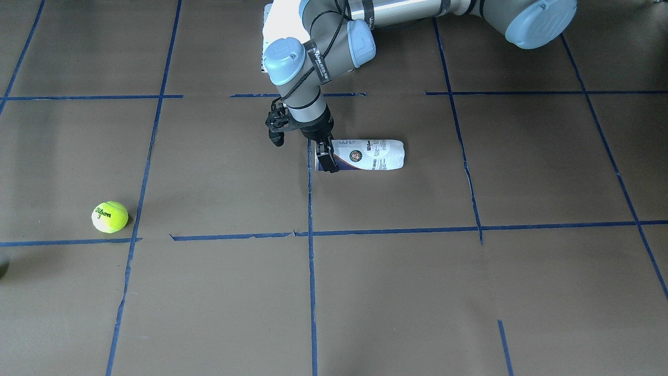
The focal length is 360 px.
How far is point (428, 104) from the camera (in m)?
1.004
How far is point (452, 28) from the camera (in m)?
1.126
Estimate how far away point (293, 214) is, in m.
0.849
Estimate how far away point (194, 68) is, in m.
1.013
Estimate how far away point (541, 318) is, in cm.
78.0
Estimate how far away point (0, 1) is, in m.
1.076
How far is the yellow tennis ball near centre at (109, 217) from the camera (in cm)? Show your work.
Real size ~ 7.1 cm
Edge pixels: (109, 201), (109, 233)
Size in the image = 233 - 201 = 32 px
Depth = focal length * real size / size in the image = 360 * 7.1 / 32 = 79.9 cm
